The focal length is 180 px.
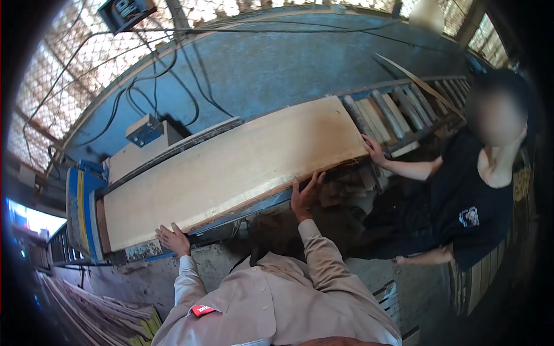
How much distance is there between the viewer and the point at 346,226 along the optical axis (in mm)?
1444

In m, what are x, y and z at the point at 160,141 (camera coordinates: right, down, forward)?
(-0.646, -0.179, 0.796)

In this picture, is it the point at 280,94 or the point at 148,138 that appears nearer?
the point at 148,138

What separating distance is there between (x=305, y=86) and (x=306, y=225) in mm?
1155

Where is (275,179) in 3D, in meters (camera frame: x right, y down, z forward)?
(-0.013, 0.019, 0.653)

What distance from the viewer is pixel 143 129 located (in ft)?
2.194

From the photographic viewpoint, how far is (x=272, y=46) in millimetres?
826

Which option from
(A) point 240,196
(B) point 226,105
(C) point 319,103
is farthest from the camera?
(B) point 226,105

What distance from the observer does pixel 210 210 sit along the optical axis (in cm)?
63.2

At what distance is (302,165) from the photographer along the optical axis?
67.3 cm

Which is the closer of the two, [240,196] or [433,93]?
[240,196]

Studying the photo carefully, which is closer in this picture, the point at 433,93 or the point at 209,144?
the point at 209,144

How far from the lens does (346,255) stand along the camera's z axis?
4.199 feet

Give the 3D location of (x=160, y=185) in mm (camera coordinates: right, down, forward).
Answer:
(-545, 49, 684)

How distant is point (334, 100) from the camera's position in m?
0.739

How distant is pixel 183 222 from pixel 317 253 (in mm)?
524

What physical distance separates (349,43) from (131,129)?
1449mm

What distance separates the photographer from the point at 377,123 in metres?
1.008

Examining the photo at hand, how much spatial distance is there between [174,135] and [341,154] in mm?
872

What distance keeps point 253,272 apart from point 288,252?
3.318ft

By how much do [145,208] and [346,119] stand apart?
3.348 feet

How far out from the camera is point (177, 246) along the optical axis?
566 millimetres

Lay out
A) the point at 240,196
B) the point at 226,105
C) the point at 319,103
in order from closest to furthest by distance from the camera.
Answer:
the point at 240,196
the point at 319,103
the point at 226,105
